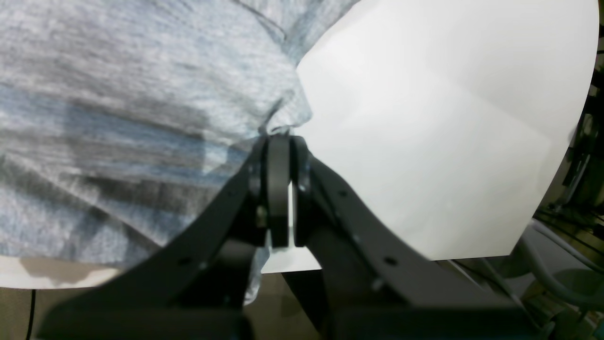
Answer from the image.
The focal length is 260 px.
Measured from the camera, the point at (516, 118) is 23 cm away.
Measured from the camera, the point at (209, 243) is 6 cm away.
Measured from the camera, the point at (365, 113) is 16 cm away.
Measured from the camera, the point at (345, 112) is 16 cm away.
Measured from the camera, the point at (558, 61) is 22 cm away.
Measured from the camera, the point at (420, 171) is 21 cm away.
